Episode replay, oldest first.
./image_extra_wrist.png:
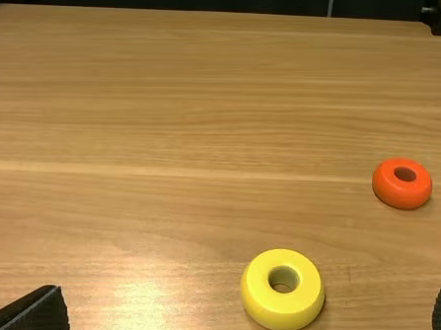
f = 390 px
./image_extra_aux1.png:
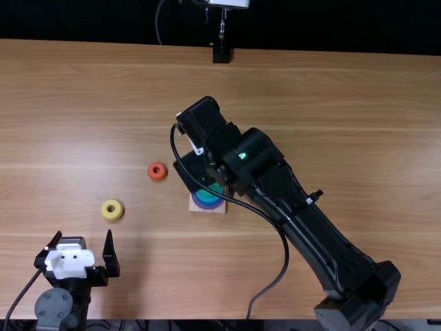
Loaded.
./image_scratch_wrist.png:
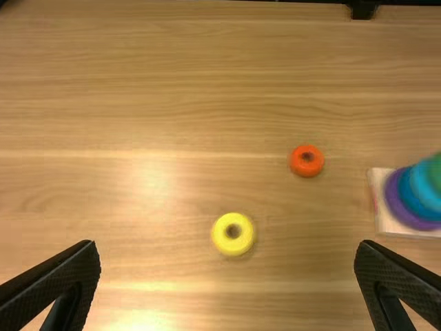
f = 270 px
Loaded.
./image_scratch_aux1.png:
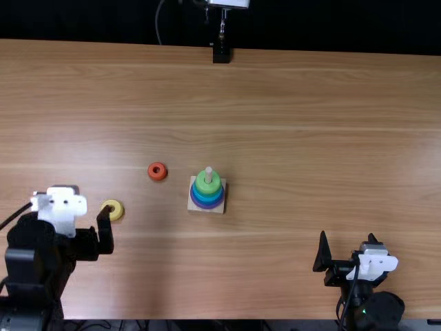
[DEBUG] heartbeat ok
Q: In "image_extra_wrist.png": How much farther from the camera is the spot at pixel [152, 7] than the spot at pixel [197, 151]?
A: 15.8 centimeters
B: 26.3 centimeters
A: B
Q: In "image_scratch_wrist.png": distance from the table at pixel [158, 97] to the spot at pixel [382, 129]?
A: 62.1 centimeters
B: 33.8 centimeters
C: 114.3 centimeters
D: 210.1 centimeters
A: B
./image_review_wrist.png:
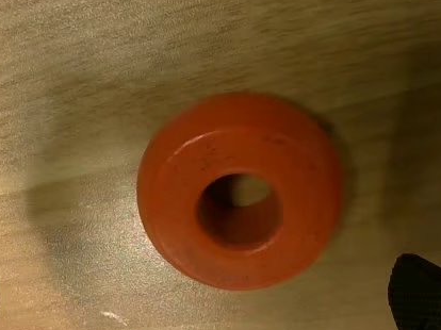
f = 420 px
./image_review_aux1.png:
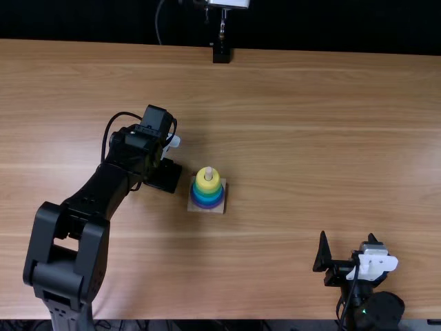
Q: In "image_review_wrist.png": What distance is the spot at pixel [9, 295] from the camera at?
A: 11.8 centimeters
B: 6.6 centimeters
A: A
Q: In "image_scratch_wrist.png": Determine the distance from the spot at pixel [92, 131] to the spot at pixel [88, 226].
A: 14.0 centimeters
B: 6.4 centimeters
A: A
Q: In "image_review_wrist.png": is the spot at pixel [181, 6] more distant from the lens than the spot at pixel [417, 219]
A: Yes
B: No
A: B
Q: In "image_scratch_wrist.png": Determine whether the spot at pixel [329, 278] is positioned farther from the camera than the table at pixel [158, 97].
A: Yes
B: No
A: B
